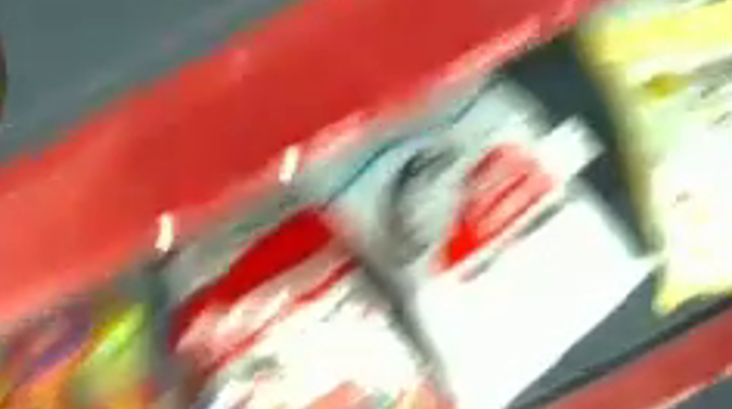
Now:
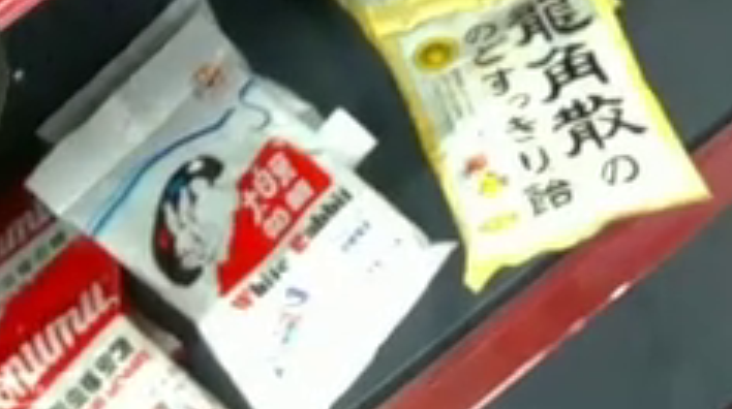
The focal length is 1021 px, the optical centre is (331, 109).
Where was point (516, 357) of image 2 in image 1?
[693, 374]
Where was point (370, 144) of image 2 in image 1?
[586, 160]
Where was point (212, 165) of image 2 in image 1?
[445, 158]
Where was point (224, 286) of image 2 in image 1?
[442, 266]
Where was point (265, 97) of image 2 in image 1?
[497, 104]
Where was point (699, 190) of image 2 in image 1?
out of view
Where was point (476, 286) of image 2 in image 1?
[665, 308]
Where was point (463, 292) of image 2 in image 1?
[651, 312]
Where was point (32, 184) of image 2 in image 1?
hidden
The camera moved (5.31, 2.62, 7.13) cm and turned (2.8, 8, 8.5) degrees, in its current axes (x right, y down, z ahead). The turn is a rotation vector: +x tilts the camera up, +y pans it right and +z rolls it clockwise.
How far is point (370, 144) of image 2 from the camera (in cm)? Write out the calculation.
In image 1: (586, 160)
Lens distortion: small
With the camera's turn undone = (586, 160) rotated by (-2.8, -8, -8.5) degrees = (448, 181)
Parallax in x = 448 - 370 = 78 px
Pixels from centre = 448 - 331 = 117 px
Depth = (focal length * move right - pixels from centre * move ahead) / parallax = (1021 * 5.31 - 117 * 7.13) / 78 = (5421.51 - 834.21) / 78 = 4587.3 / 78 = 58.8 cm
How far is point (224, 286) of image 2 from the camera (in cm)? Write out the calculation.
In image 1: (442, 266)
Lens distortion: small
With the camera's turn undone = (442, 266) rotated by (-2.8, -8, -8.5) degrees = (326, 308)
Parallax in x = 326 - 224 = 102 px
Pixels from centre = 326 - 331 = -5 px
Depth = (focal length * move right - pixels from centre * move ahead) / parallax = (1021 * 5.31 - (-5) * 7.13) / 102 = (5421.51 - (-35.65)) / 102 = 5457.16 / 102 = 53.5 cm
